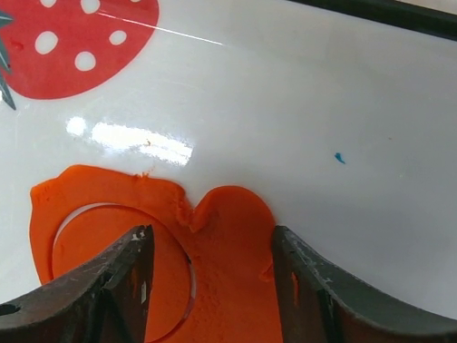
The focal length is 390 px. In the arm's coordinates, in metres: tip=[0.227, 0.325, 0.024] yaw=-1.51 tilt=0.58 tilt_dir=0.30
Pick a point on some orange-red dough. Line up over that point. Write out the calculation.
Orange-red dough: pixel (216, 234)
Going straight down, the gripper lands at: (211, 232)
Gap right in the picture ~ 0.002 m
Gap up in the picture ~ -0.001 m
Picture right, in the arm's axes = (cos(yaw), sin(yaw)) = (cos(-1.51), sin(-1.51)) = (0.061, -0.998)
Picture up, in the arm's axes = (-sin(yaw), cos(yaw)) = (0.998, 0.061)
Move = gap right * picture right + gap up * picture up = 0.002 * (0.061, -0.998) + (-0.001) * (0.998, 0.061) = (-0.001, -0.002) m
Target = tip + move = (0.227, 0.325) + (-0.001, -0.002) = (0.226, 0.323) m
Length of the move = sqrt((-0.001)**2 + (-0.002)**2) = 0.002 m
Lined up before moving (within 0.02 m)? 0.002 < 0.02, so yes
